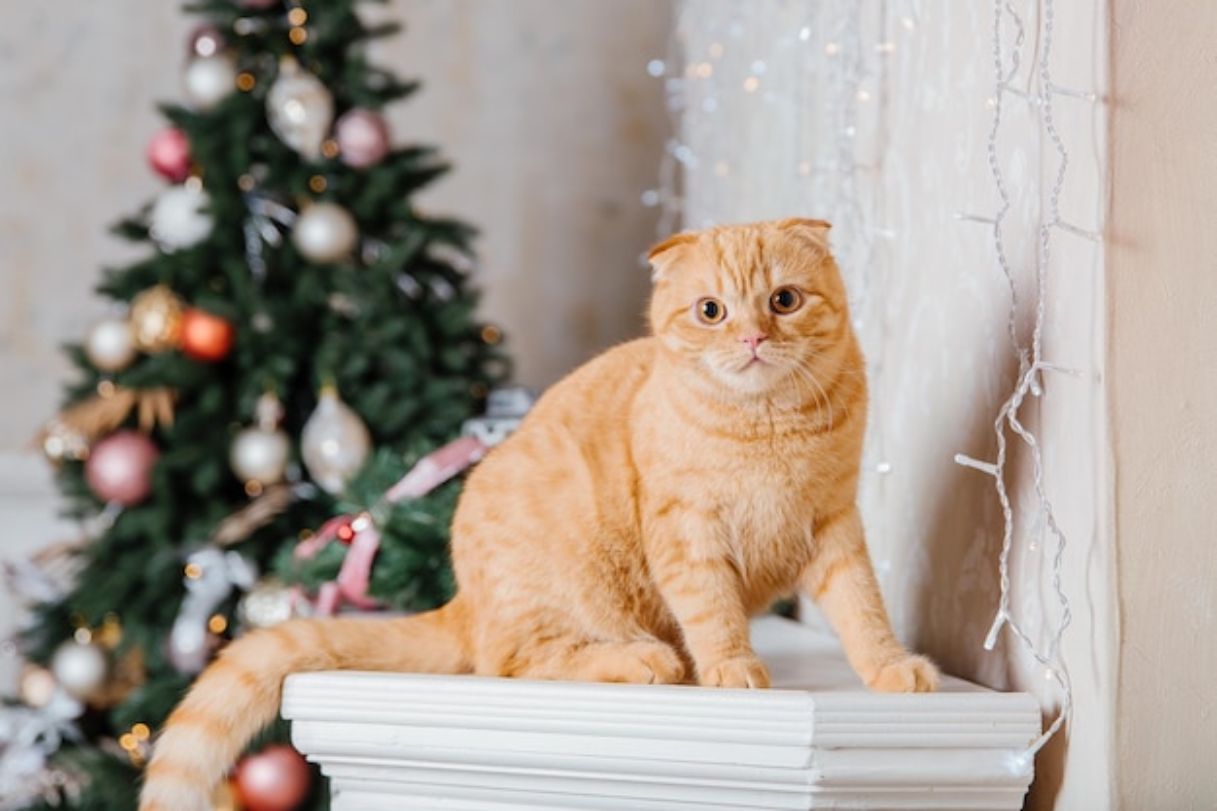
1. From where this photo was taken, how far away is the red christmas ornament near (121, 467)? Measure in m.
The red christmas ornament near (121, 467) sits about 2.8 metres away.
2. Does the surface at (469, 609) lie farther from the camera than the white christmas ornament near (333, 442)?
no
3. I want to know how far the white christmas ornament near (333, 442) is from the red christmas ornament near (121, 467). Measure in m.
Roughly 0.3 metres.
4. Would the surface at (710, 294) be farther from the viewpoint than the surface at (411, 230)?
no
5. From the camera, how far is the surface at (1037, 465)? Measure in m.
Maybe 1.9 metres.
6. What is the Euclidean distance between the surface at (710, 294) and the surface at (411, 230)? Measure in m.
Close to 1.0 metres.
7. Can you estimate how far the surface at (469, 609) is from the surface at (1037, 465)? Measure in m.
~0.6 metres
